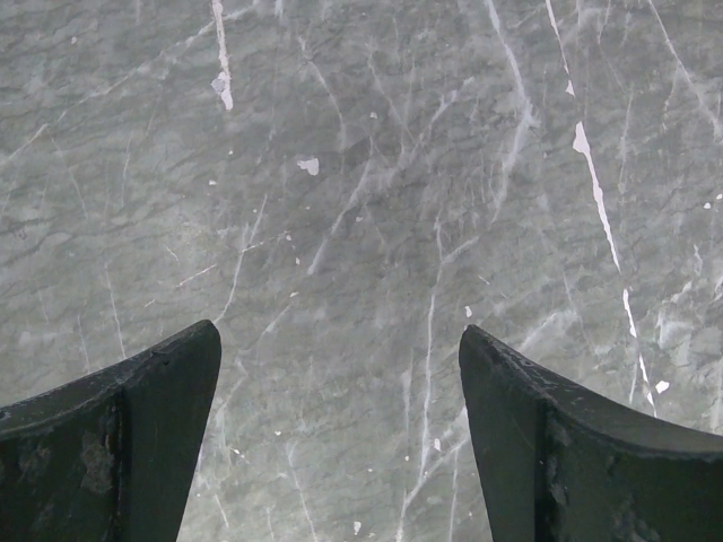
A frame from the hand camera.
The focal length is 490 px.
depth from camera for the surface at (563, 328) Looks like 0.304 metres.
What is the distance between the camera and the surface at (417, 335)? Maybe 0.301 metres.
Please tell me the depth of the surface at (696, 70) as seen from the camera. That's 0.329 metres.
